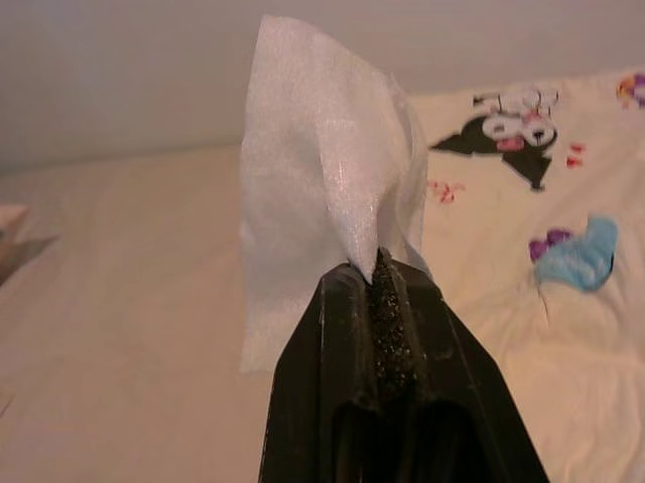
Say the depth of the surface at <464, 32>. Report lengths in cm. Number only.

79.5

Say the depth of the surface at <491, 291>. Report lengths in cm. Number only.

45.5

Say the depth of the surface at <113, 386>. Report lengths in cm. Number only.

52.2

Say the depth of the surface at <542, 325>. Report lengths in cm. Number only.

36.2

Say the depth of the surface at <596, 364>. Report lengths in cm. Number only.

33.2

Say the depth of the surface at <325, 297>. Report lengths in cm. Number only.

7.7

